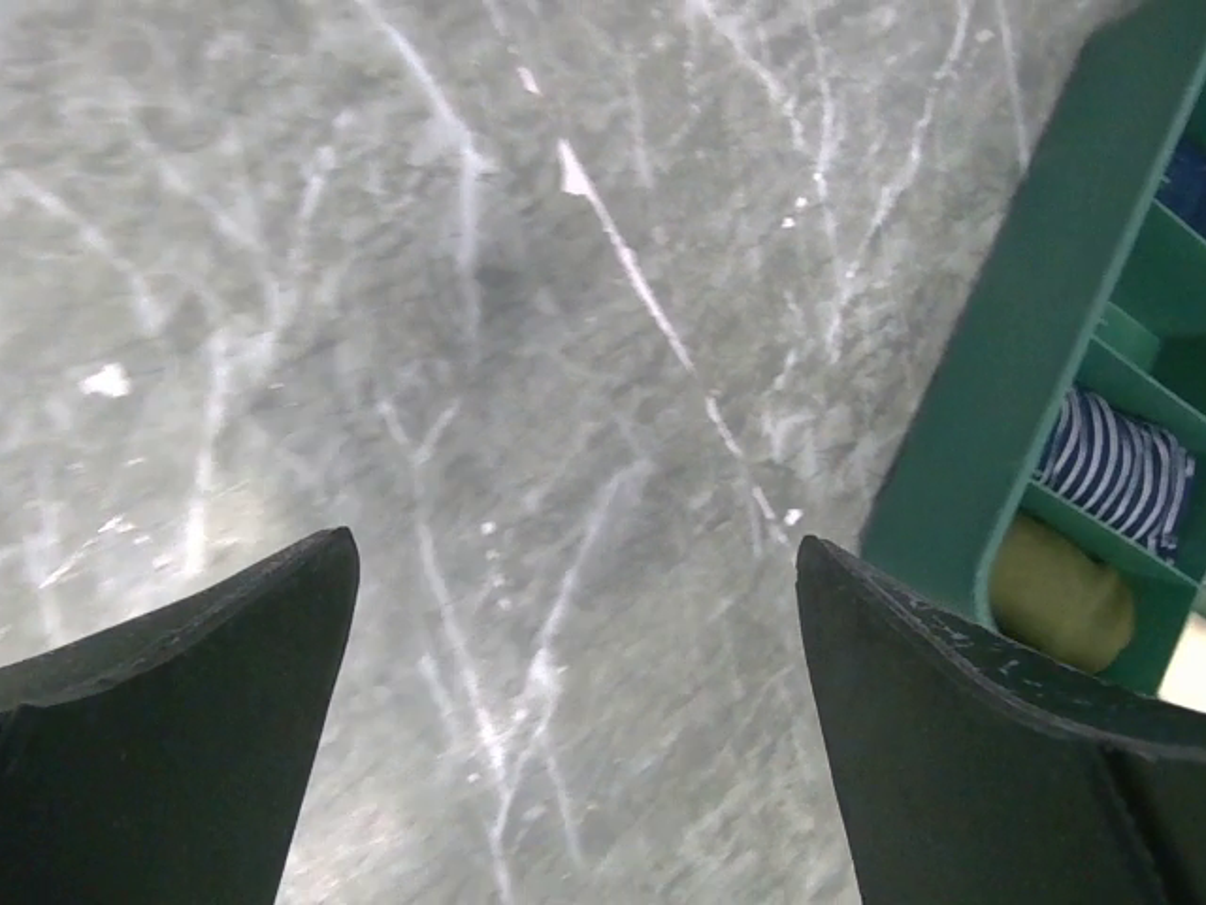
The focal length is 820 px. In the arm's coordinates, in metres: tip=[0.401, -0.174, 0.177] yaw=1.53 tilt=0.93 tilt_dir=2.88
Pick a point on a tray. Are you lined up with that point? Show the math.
Tray: at (1018, 359)
Going straight down, the gripper lands at: (469, 509)
Gap right in the picture ~ 0.198 m
Gap up in the picture ~ 0.058 m
Picture right, in the arm's axes = (cos(yaw), sin(yaw)) = (cos(1.53), sin(1.53)) = (0.041, 0.999)
Picture up, in the arm's axes = (-sin(yaw), cos(yaw)) = (-0.999, 0.041)
Move = gap right * picture right + gap up * picture up = 0.198 * (0.041, 0.999) + 0.058 * (-0.999, 0.041) = (-0.050, 0.200) m
New position = tip + move = (0.401, -0.174) + (-0.050, 0.200) = (0.351, 0.026) m
Length of the move = sqrt((-0.050)**2 + 0.200**2) = 0.206 m
Lined up (within 0.02 m)? 0.206 >= 0.02, so no
